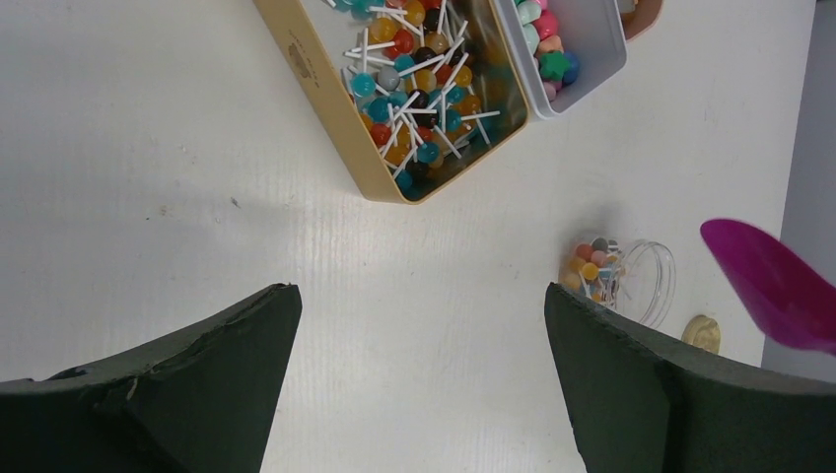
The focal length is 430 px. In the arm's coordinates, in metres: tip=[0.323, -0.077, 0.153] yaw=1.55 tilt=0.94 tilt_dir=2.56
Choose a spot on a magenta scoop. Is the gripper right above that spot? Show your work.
Magenta scoop: pixel (788, 298)
Going straight down, the gripper lands at: (291, 248)
Error right in the picture ≈ 0.306 m
Error up in the picture ≈ -0.042 m
Picture right, in the arm's axes = (cos(yaw), sin(yaw)) = (cos(1.55), sin(1.55)) = (0.021, 1.000)
Picture up, in the arm's axes = (-sin(yaw), cos(yaw)) = (-1.000, 0.021)
Move = error right × picture right + error up × picture up = 0.306 × (0.021, 1.000) + (-0.042) × (-1.000, 0.021) = (0.048, 0.305) m
New position = tip + move = (0.323, -0.077) + (0.048, 0.305) = (0.371, 0.228) m
Length of the move = √(0.048² + 0.305²) = 0.309 m
Lined up (within 0.02 m)? 0.309 ≥ 0.02, so no
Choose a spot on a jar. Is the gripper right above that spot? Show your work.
Jar: pixel (619, 271)
Going straight down, the gripper lands at: (291, 248)
Error right in the picture ≈ 0.281 m
Error up in the picture ≈ -0.038 m
Picture right, in the arm's axes = (cos(yaw), sin(yaw)) = (cos(1.55), sin(1.55)) = (0.021, 1.000)
Picture up, in the arm's axes = (-sin(yaw), cos(yaw)) = (-1.000, 0.021)
Move = error right × picture right + error up × picture up = 0.281 × (0.021, 1.000) + (-0.038) × (-1.000, 0.021) = (0.044, 0.280) m
New position = tip + move = (0.323, -0.077) + (0.044, 0.280) = (0.367, 0.203) m
Length of the move = √(0.044² + 0.280²) = 0.283 m
Lined up (within 0.02 m)? 0.283 ≥ 0.02, so no
